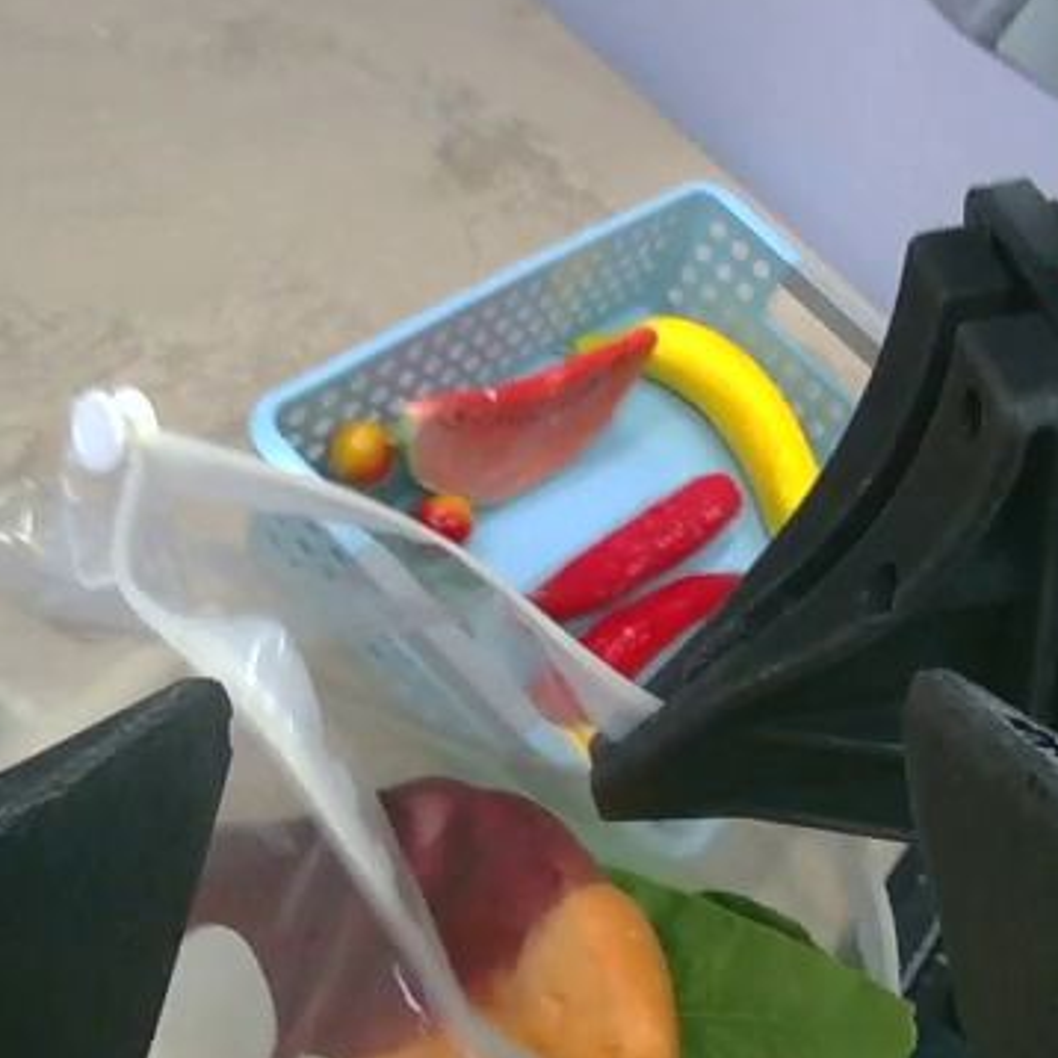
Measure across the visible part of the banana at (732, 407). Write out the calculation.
Physical span ≈ 3.6 cm
Edges: (712, 424), (770, 378)
Span in pixels = √((770 − 712)² + (424 − 378)²) = 74 px
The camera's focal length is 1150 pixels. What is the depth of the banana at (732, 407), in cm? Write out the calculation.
Depth = focal length × physical span / span in pixels = 1150 × 3.6 / 74 = 55.9 cm
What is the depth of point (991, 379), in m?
0.15
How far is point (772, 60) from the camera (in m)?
0.73
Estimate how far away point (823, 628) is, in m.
0.18
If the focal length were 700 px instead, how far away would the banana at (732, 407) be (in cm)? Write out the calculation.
Depth = focal length × physical span / span in pixels = 700 × 3.6 / 74 = 34.1 cm
